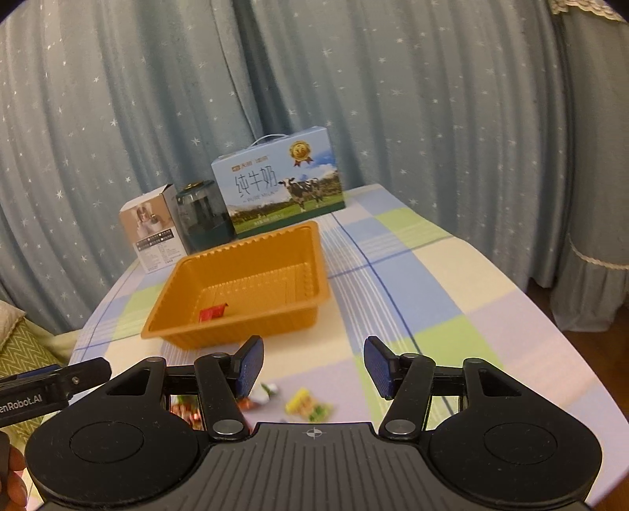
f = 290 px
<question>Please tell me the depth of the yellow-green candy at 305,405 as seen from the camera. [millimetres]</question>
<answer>279 mm.</answer>
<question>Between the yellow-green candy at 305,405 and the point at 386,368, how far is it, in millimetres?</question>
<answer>211 mm.</answer>
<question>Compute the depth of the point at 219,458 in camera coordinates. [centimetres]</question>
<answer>4.6 cm.</answer>
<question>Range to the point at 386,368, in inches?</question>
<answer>3.8 in.</answer>
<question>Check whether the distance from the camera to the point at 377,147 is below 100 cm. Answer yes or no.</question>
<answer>Yes.</answer>
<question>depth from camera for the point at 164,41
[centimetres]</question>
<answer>59.8 cm.</answer>
